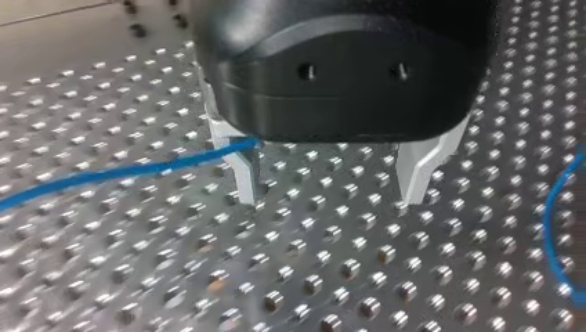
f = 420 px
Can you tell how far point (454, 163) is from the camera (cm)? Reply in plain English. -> Maybe 24.4 centimeters.
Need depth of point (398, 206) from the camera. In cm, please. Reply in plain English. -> Somewhere near 22.5 centimeters.
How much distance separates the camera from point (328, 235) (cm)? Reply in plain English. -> Depth: 21.5 centimeters.
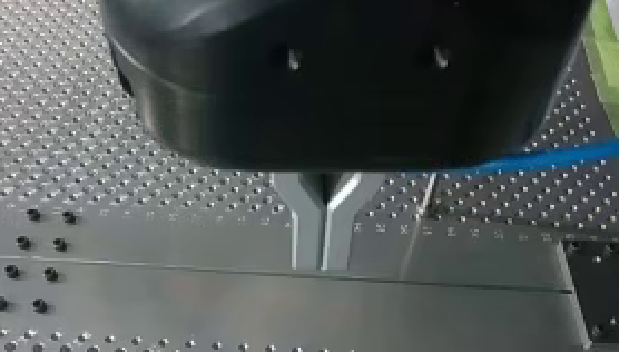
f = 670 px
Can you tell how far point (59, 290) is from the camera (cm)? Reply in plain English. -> Maybe 51.3 centimeters.
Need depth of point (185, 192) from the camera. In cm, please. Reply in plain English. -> Somewhere near 59.5 centimeters.
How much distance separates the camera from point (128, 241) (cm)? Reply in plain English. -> Depth: 55.2 centimeters.
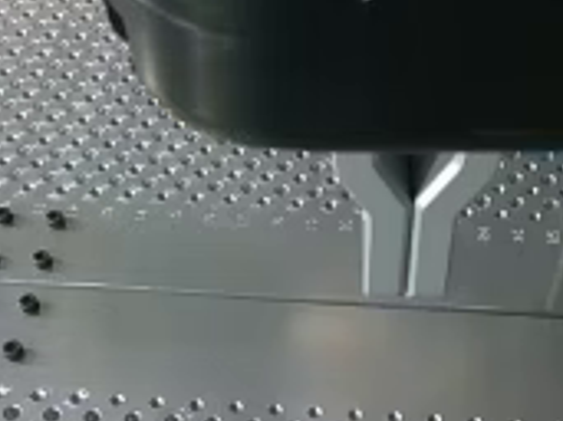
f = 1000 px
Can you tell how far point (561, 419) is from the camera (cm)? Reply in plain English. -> Maybe 49.1 centimeters.
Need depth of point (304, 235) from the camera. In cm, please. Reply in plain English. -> Somewhere near 57.4 centimeters.
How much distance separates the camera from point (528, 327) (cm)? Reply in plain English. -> Depth: 52.8 centimeters.
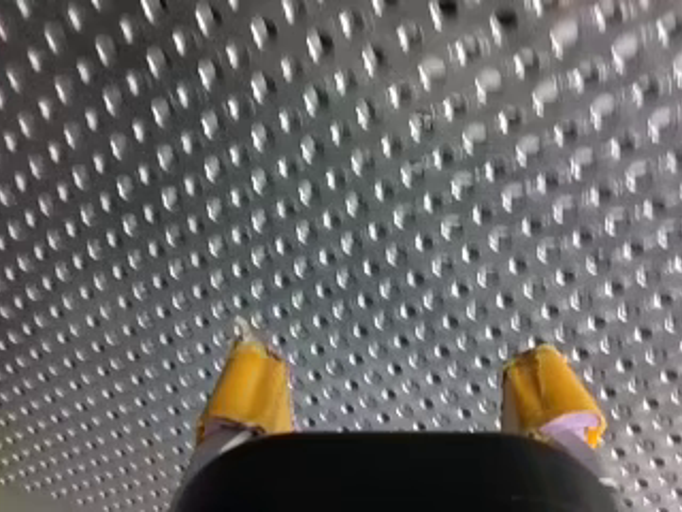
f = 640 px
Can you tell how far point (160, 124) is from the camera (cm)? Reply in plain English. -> Maybe 26.3 centimeters.
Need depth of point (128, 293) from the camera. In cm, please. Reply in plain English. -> Somewhere near 32.9 centimeters.
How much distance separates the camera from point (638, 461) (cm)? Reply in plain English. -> Depth: 31.7 centimeters.
